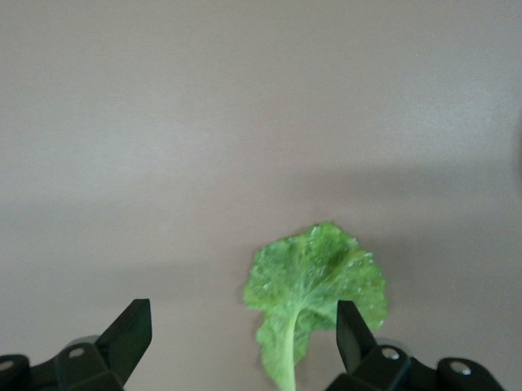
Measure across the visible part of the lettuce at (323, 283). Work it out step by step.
Physical size ≈ 14.1 cm
Edge pixels: (256, 335), (367, 251)
Size in the image = sqrt((367 - 256)^2 + (335 - 251)^2) = 139 px
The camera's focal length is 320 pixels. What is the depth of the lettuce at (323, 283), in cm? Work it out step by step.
Distance from the camera = focal length * physical size / size in the image = 320 * 14.1 / 139 = 32.5 cm
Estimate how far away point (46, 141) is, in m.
0.307
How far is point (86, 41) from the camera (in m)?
0.295
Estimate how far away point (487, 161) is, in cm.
29.7
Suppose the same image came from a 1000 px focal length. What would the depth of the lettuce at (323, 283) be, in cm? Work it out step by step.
Distance from the camera = focal length * physical size / size in the image = 1000 * 14.1 / 139 = 101.4 cm
